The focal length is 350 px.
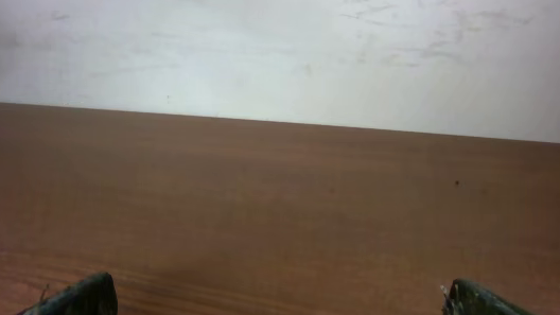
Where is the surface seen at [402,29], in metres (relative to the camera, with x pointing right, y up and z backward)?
(0.188, 0.196, -0.528)

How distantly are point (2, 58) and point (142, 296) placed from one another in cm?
66.8

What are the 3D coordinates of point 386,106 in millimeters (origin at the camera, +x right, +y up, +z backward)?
(183, 87, -589)

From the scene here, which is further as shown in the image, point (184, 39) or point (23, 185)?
point (184, 39)

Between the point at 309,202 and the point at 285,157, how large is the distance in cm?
11.6

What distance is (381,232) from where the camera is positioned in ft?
1.201

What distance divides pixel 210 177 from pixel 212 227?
106mm

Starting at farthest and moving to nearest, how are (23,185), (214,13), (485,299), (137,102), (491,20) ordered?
(137,102) → (214,13) → (491,20) → (23,185) → (485,299)

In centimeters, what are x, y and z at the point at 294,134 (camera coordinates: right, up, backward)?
(2.5, 3.9, -58.9)

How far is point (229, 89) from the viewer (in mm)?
630

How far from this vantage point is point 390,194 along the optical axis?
0.429 meters

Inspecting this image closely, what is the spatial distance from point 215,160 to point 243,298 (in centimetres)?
25.1

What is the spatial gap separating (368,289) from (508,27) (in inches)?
17.54

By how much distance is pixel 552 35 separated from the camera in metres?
0.493

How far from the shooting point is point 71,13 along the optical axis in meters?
0.620

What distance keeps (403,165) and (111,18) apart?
55.0 cm

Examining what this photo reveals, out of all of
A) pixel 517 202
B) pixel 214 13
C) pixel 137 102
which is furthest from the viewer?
pixel 137 102

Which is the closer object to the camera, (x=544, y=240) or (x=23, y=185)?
(x=544, y=240)

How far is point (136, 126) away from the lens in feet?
2.030

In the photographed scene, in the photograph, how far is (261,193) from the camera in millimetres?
433

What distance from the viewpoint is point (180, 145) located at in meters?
0.553

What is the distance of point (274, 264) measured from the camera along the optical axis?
0.327 meters

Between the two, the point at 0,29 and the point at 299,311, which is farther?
the point at 0,29
